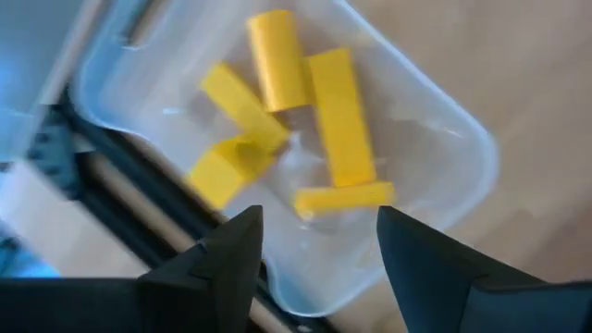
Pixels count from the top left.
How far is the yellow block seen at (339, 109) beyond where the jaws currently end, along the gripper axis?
Looks like 0.106 metres.
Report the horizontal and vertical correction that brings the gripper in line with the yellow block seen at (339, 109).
0.018 metres to the right and 0.024 metres up should do it.
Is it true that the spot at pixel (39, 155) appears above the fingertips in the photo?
Yes.
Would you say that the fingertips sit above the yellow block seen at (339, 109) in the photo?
No.
